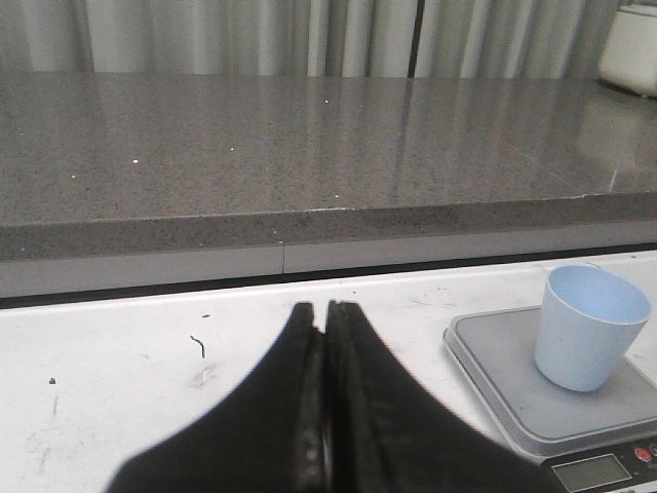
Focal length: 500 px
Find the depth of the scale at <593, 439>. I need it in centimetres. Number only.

38.4

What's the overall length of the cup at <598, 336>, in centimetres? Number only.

10.1

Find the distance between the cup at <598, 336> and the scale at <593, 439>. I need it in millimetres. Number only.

81

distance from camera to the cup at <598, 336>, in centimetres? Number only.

37.2

